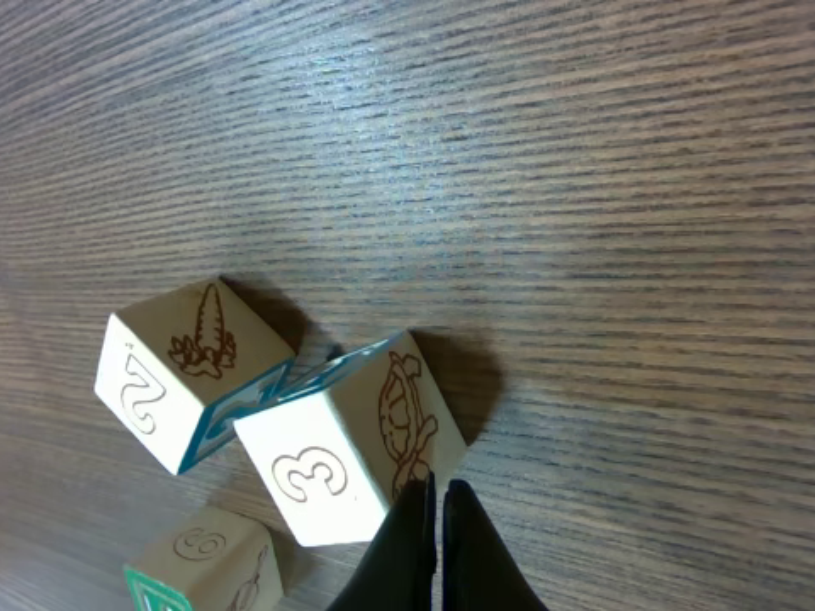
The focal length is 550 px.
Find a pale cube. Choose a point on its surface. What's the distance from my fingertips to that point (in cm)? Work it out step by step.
Where the fingertips would meet: pixel (436, 506), depth ≈ 9.5 cm
Pale cube: pixel (196, 362), depth ≈ 11.8 cm
Ahead = object depth − fingertip depth = 11.8 − 9.5 = 2.3 cm
Right of the fingertips ≈ -5.2 cm
Down from the fingertips ≈ -2.2 cm
Straight-line distance = √(ahead² + right² + down²) = √(2.3² + (-5.2)² + (-2.2)²) = 6.1 cm
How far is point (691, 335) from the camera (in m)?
0.09
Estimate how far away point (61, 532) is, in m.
0.25
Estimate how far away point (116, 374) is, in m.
0.12
